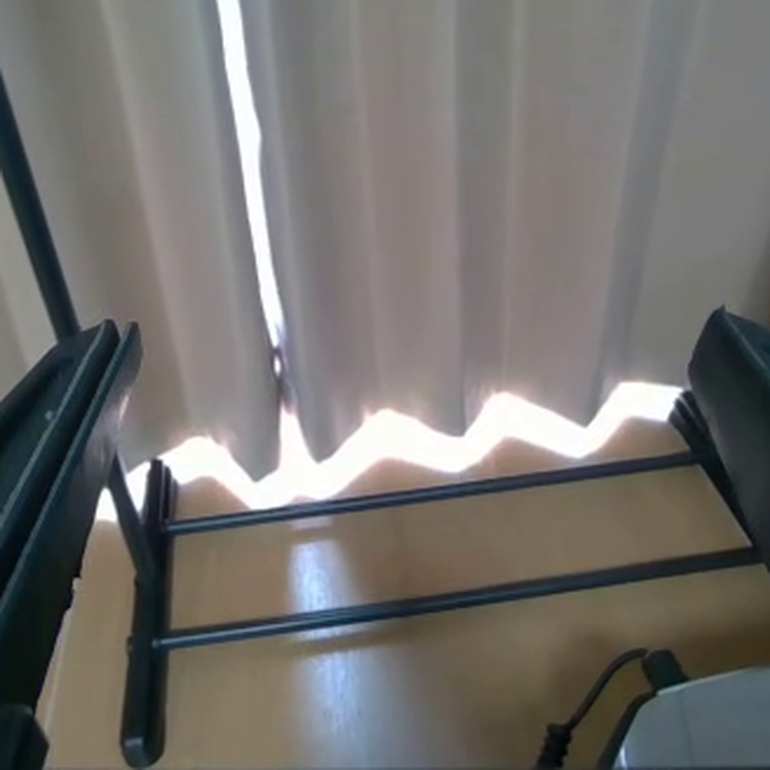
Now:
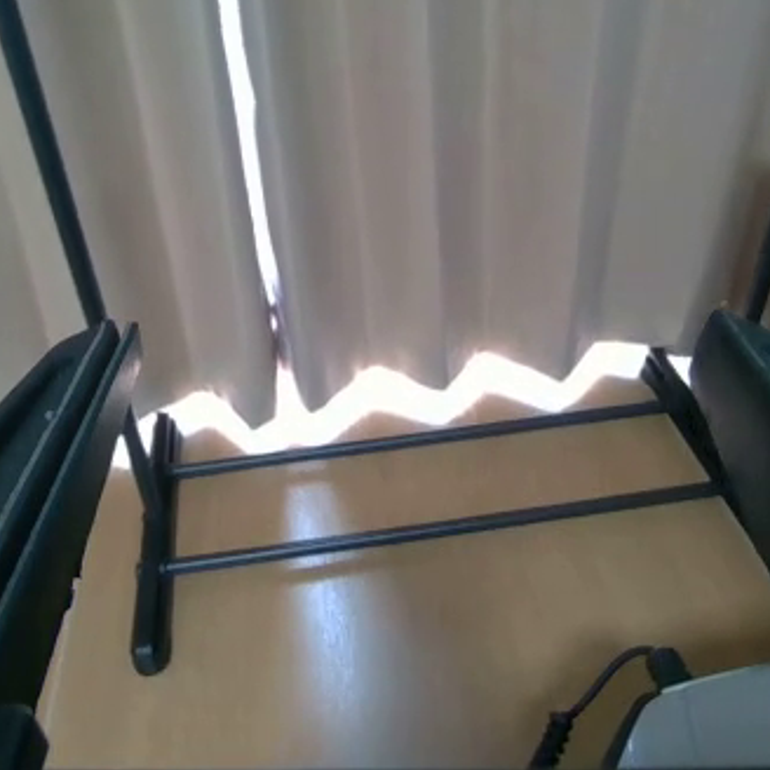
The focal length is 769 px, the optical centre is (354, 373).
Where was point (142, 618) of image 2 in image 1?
[133, 703]
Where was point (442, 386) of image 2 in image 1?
[459, 431]
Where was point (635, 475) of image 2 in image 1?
[668, 536]
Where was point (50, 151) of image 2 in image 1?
[27, 200]
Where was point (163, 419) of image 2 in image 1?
[157, 466]
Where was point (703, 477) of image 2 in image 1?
[741, 540]
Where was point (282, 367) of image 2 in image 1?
[286, 411]
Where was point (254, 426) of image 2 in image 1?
[256, 477]
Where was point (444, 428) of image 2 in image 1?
[464, 480]
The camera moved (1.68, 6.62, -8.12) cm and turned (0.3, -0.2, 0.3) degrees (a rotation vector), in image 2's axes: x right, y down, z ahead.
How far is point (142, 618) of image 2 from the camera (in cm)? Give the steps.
Match in image 1: (133, 703)
Lens distortion: small
Without the rotation = (133, 703) rotated by (-0.3, 0.2, -0.3) degrees = (137, 709)
Shift in y = 709 - 618 = 91 px
Pixels from centre = 709 - 373 = 336 px
Depth = (focal length * move down - pixels from centre * move ahead) / shift = (769 * 6.62 - 336 * (-8.12)) / 91 = (5090.78 - (-2728.32)) / 91 = 7819.1 / 91 = 85.9 cm
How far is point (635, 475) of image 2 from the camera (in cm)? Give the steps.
Match in image 1: (668, 536)
Lens distortion: small
Without the rotation = (668, 536) rotated by (-0.3, 0.2, -0.3) degrees = (672, 539)
Shift in y = 539 - 475 = 64 px
Pixels from centre = 539 - 373 = 166 px
Depth = (focal length * move down - pixels from centre * move ahead) / shift = (769 * 6.62 - 166 * (-8.12)) / 64 = (5090.78 - (-1347.92)) / 64 = 6438.7 / 64 = 100.6 cm
